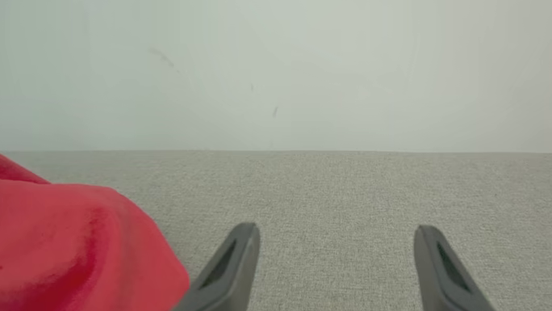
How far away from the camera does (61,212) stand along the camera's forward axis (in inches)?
8.44

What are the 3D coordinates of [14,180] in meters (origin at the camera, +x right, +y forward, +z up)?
(-0.137, 0.231, -0.014)

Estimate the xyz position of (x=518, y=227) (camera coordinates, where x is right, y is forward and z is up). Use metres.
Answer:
(0.182, 0.274, -0.054)

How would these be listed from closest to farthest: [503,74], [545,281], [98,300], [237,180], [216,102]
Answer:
[98,300], [545,281], [237,180], [503,74], [216,102]

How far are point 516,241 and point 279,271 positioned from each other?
0.550 ft

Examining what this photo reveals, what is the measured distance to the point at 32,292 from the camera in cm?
18.1

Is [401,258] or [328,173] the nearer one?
[401,258]

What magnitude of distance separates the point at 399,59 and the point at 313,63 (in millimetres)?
121

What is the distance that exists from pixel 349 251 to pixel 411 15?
1.263 ft

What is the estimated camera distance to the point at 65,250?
19.9 centimetres

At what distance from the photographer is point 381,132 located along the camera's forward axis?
59.3 cm

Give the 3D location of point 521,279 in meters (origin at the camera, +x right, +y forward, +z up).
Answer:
(0.153, 0.225, -0.077)

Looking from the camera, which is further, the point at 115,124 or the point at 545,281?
the point at 115,124

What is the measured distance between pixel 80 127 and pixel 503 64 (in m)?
0.64

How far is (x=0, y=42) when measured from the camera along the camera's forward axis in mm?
638

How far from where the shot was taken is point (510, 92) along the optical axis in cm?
53.5

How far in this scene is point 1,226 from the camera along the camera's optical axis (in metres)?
0.21

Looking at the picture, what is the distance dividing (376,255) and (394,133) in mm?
368

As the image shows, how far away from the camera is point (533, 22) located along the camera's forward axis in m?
0.49

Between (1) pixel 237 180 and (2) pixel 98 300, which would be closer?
(2) pixel 98 300

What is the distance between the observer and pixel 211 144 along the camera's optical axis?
64.9 cm

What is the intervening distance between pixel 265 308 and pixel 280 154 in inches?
8.79

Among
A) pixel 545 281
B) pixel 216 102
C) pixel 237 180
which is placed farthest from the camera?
pixel 216 102
